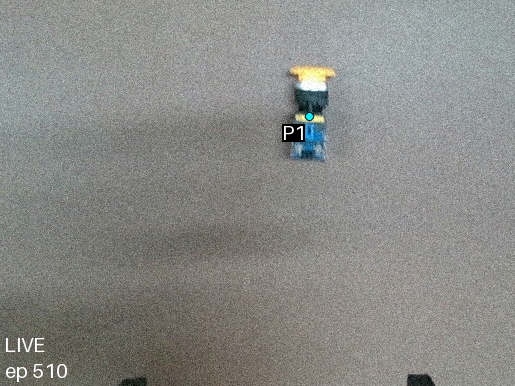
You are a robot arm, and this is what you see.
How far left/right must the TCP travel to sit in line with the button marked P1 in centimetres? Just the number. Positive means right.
1.5

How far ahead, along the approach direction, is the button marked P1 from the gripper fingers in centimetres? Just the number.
22.0

